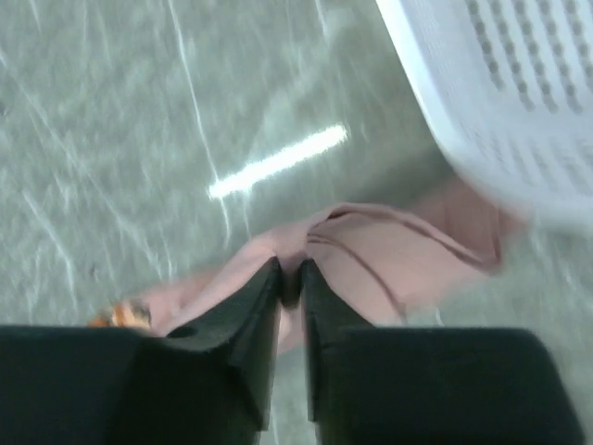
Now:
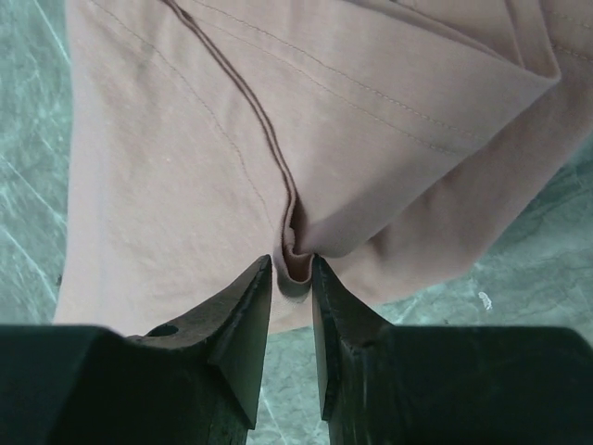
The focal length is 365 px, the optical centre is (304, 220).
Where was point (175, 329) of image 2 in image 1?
on the gripper
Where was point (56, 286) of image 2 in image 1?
[82, 278]
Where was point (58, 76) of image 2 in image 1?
[184, 136]
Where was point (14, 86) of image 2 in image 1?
[134, 129]
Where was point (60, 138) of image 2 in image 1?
[161, 172]
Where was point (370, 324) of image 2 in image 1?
on the gripper
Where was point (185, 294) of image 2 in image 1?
hidden
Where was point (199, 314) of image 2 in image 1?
on the gripper
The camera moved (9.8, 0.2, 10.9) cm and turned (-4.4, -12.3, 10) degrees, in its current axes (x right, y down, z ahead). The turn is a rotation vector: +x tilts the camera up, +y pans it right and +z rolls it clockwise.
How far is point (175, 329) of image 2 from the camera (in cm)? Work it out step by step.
In image 1: it moves with the camera, so can't triangulate
Depth ~ 7.7 cm
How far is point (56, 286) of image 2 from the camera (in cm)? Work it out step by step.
In image 1: (82, 278)
Lens distortion: small
Corrected for the turn = (82, 278) rotated by (4.4, 12.3, -10) degrees = (189, 273)
Shift in x = 189 - 56 = 133 px
Pixels from centre = 189 - 304 = -115 px
Depth = (focal length * move right - pixels from centre * move ahead) / shift = (365 * 9.8 - (-115) * 10.9) / 133 = (3577 - (-1253.5)) / 133 = 4830.5 / 133 = 36.3 cm
